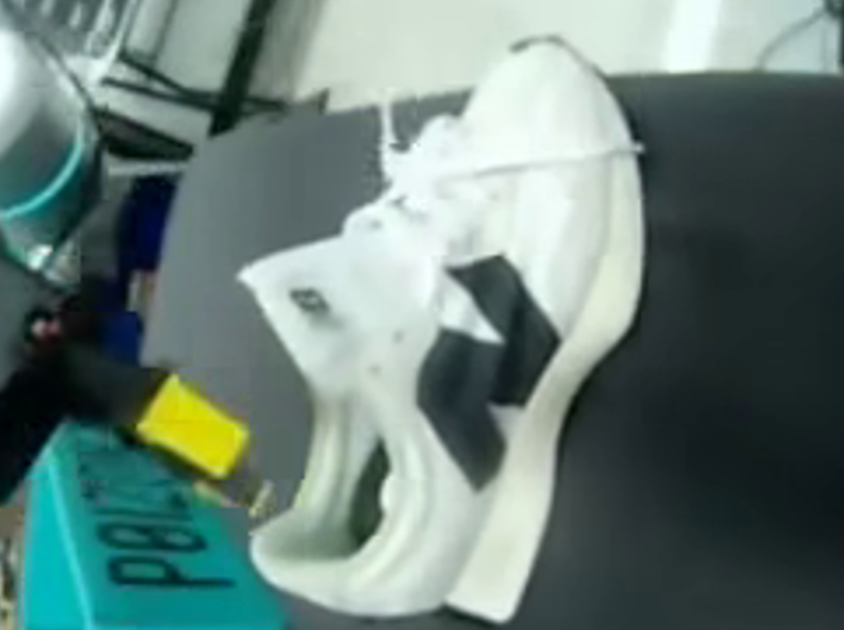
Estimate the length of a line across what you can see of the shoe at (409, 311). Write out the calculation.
Real size ≈ 14.8 cm
Edge pixels: (272, 256), (583, 381)
Apparent size = √((583 - 272)² + (381 - 256)²) = 335 px
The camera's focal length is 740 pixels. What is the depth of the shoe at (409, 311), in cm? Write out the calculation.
Depth = focal length × real size / apparent size = 740 × 14.8 / 335 = 32.7 cm
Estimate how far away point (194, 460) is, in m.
0.314
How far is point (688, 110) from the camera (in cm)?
30.9
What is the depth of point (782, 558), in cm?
24.7
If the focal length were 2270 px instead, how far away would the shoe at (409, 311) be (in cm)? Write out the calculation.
Depth = focal length × real size / apparent size = 2270 × 14.8 / 335 = 100.3 cm
